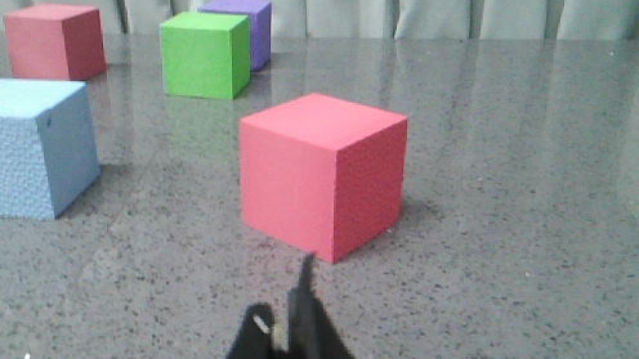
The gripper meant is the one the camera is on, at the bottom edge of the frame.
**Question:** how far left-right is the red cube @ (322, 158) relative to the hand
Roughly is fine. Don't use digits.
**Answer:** Right: two centimetres

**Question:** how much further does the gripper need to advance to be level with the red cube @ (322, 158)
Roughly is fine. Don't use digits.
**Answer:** Seventeen centimetres

